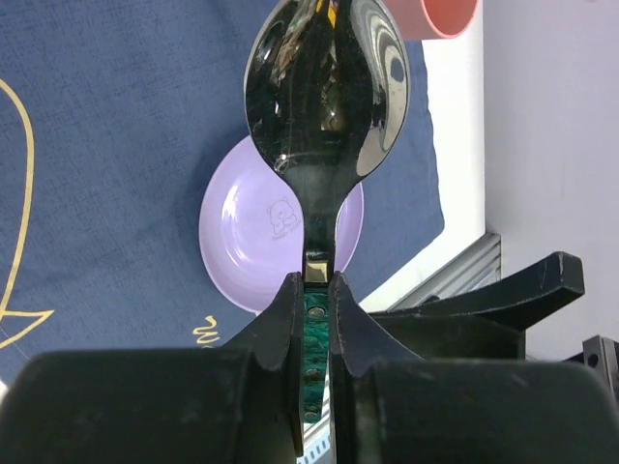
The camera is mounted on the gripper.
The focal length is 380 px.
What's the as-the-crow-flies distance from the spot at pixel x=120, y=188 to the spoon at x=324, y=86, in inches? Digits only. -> 10.1
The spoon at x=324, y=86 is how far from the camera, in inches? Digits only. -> 3.9
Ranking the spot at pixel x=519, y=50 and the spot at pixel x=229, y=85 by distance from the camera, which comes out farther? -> spot at pixel x=519, y=50
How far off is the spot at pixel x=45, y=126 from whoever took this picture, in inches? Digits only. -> 10.3
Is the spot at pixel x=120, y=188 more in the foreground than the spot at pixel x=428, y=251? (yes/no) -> Yes
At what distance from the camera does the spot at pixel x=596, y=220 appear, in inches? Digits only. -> 23.7
